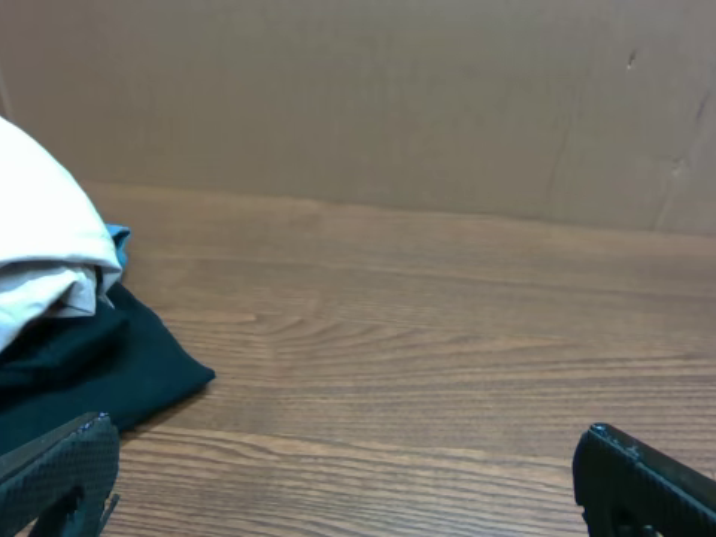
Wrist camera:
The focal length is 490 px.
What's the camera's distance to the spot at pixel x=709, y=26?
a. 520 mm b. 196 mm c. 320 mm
a. 520 mm

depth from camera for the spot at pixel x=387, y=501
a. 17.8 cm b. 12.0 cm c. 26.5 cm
c. 26.5 cm

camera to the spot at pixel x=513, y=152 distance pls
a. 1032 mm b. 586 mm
b. 586 mm

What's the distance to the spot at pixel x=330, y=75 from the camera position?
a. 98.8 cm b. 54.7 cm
b. 54.7 cm

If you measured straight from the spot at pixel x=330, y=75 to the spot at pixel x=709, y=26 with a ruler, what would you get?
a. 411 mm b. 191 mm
a. 411 mm

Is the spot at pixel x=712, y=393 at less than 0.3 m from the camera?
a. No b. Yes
a. No

